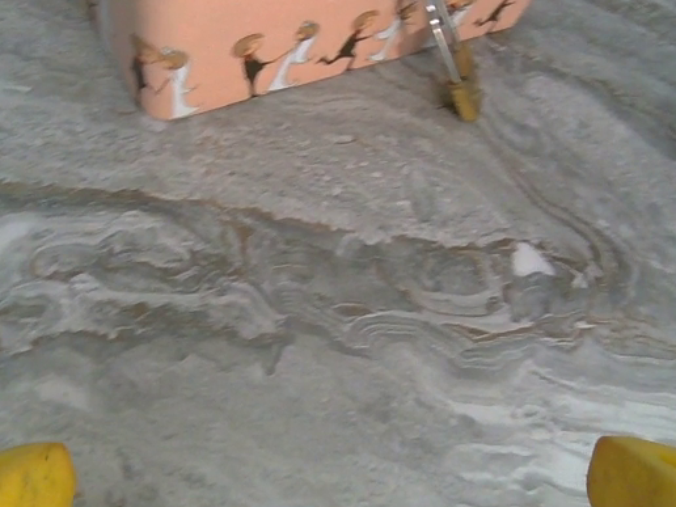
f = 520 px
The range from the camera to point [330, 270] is 0.21 meters.
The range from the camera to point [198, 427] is 0.17 meters.
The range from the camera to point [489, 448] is 0.20 meters.
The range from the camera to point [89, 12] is 0.22 meters.
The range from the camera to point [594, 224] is 0.27 meters.
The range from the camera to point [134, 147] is 0.21 meters.
